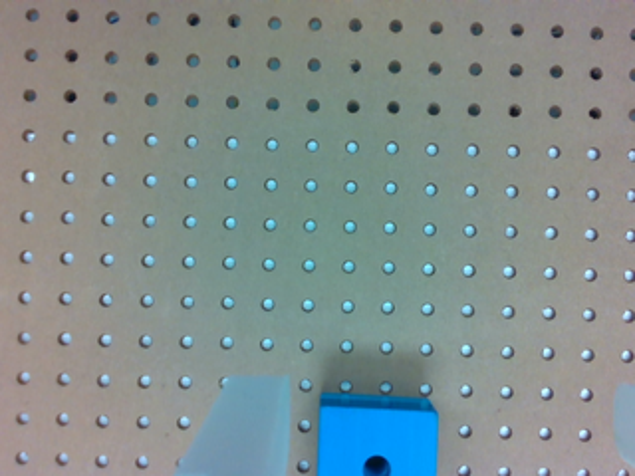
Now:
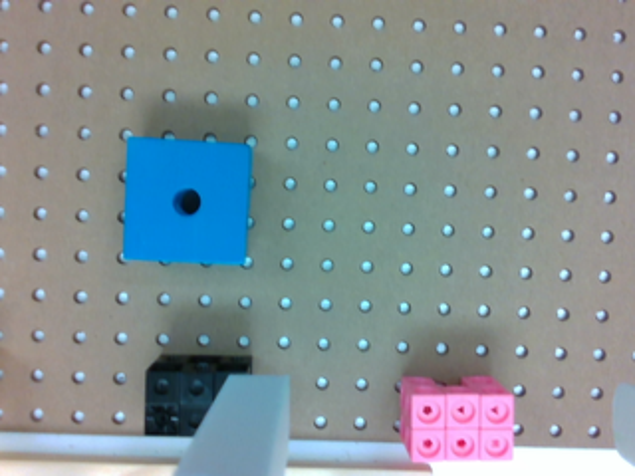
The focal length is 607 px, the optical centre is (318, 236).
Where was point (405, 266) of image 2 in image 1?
out of view
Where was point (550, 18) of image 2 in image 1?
out of view
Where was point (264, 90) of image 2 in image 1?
[439, 340]
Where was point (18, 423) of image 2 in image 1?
out of view
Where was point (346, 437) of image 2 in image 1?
out of view
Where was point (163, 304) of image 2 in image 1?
out of view
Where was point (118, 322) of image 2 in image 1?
out of view
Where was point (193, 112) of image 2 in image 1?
[369, 362]
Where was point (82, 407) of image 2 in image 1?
out of view
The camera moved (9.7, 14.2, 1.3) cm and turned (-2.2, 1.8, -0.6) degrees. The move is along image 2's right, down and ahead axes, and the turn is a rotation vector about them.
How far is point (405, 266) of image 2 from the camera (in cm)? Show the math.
In image 1: out of view, so can't triangulate
Depth by eye ~ 38.7 cm
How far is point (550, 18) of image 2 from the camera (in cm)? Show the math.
In image 1: out of view, so can't triangulate
Depth by eye ~ 38.2 cm
